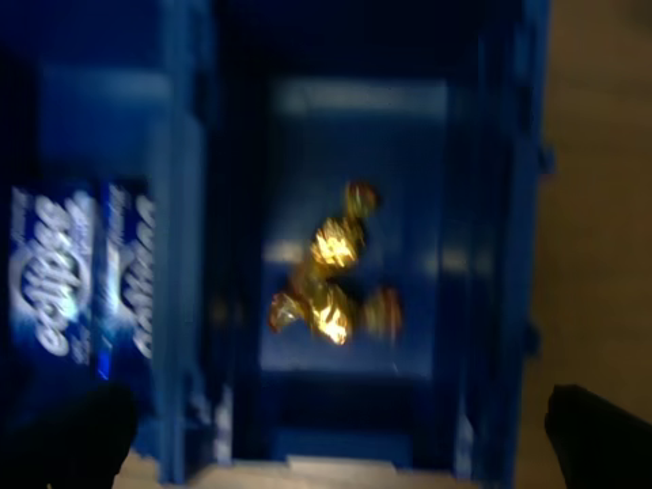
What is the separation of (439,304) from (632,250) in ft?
0.315

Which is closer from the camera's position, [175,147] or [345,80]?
[175,147]

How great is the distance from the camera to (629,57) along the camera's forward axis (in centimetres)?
19.8

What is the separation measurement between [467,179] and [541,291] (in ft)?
0.261

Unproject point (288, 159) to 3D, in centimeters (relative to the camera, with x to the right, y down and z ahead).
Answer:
(-1.6, -3.8, 19.9)

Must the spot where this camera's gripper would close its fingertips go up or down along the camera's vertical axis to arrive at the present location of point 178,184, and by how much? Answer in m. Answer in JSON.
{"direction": "up", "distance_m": 0.048}

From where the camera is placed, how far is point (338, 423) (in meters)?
0.186

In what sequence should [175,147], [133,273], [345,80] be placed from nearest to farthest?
[175,147] < [133,273] < [345,80]

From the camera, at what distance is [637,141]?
199 millimetres

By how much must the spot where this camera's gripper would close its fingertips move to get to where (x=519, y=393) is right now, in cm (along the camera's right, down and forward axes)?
(4.9, 1.0, 2.2)

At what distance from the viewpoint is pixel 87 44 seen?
0.175m

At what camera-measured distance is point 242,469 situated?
0.206m

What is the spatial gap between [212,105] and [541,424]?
0.199 m

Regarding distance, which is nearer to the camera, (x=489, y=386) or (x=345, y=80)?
(x=489, y=386)

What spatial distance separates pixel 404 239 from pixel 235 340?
0.283ft

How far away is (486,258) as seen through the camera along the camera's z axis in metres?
0.135

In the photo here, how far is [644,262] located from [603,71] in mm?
91

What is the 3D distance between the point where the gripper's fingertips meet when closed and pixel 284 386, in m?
0.110

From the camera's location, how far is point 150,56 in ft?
0.602

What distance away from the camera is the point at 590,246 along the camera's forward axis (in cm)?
20.1

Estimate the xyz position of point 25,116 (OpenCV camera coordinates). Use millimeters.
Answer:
(-126, -54, 192)

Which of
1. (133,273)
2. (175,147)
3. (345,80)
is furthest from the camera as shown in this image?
(345,80)

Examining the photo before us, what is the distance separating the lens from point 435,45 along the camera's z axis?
0.159 metres

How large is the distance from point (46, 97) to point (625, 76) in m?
0.260

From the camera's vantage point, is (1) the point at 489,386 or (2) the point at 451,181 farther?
(2) the point at 451,181

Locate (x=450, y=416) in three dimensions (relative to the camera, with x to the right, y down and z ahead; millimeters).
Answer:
(48, 66, 168)

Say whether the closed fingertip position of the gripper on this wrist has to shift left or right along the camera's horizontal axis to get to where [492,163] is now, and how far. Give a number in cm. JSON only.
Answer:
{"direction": "right", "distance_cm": 4.7}
